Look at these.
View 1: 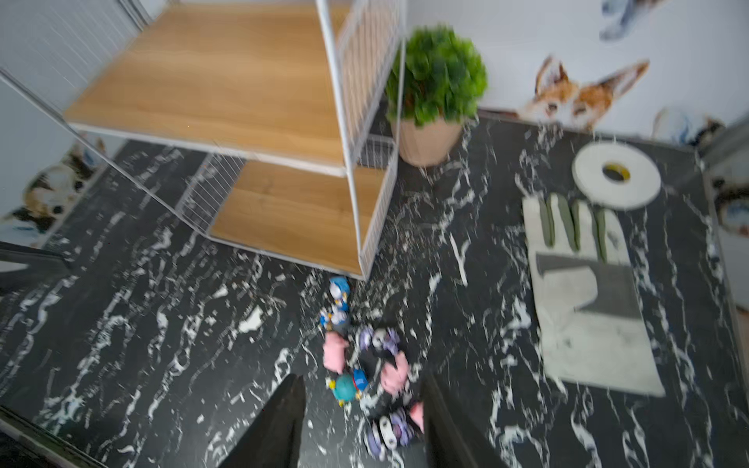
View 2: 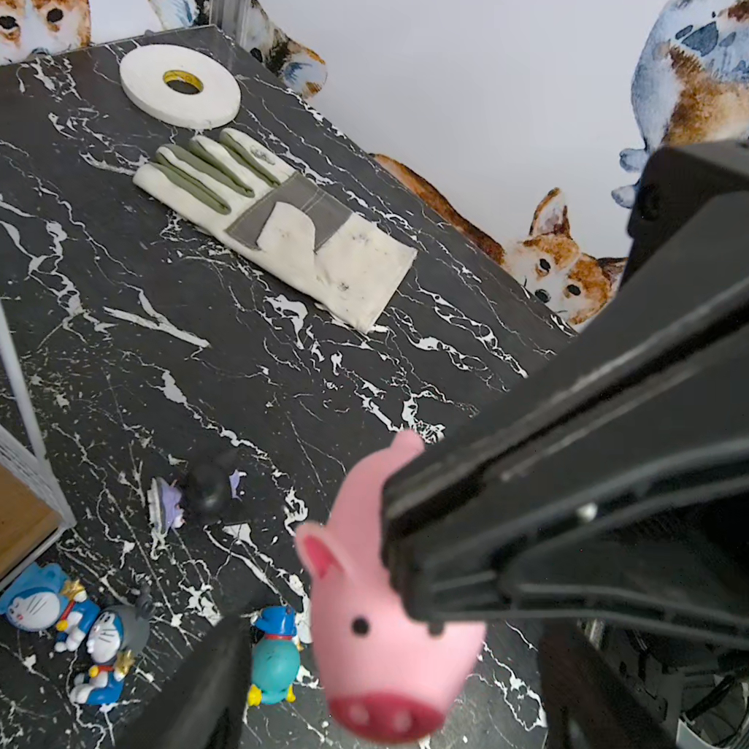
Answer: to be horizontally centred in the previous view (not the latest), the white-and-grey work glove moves left.
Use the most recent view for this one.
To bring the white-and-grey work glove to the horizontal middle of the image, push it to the right.
